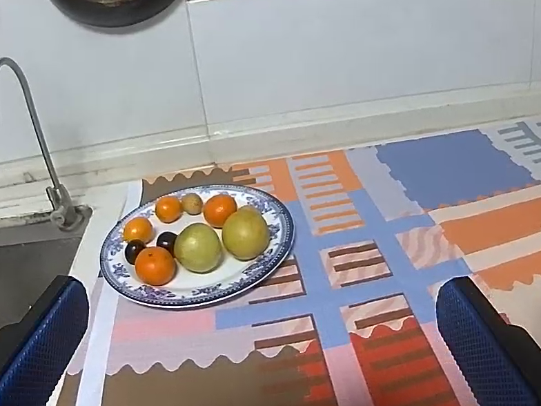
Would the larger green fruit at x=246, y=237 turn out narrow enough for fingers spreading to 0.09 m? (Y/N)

Y

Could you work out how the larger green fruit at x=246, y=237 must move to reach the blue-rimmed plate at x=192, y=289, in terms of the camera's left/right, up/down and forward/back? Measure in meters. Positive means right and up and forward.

-0.051, -0.048, -0.022

